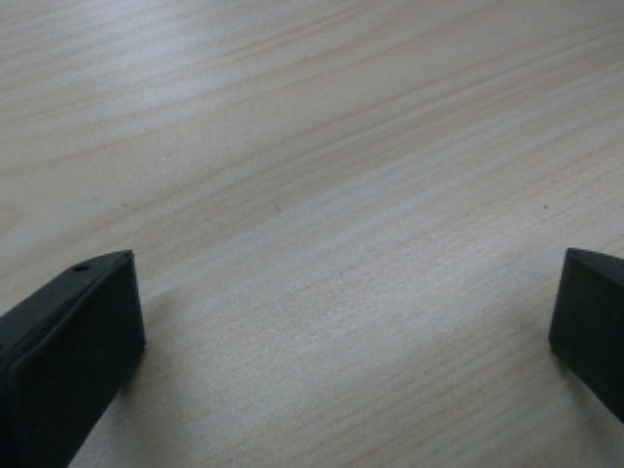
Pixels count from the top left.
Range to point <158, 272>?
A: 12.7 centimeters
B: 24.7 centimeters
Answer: A
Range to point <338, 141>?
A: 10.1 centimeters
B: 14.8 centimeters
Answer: B
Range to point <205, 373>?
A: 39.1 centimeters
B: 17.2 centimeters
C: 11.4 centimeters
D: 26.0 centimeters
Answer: C
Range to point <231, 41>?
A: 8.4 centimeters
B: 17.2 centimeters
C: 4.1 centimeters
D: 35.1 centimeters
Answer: B
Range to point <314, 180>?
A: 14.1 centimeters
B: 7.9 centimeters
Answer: A
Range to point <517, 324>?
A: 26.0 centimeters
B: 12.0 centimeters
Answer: B
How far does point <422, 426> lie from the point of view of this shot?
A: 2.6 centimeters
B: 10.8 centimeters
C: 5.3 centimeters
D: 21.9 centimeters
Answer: B
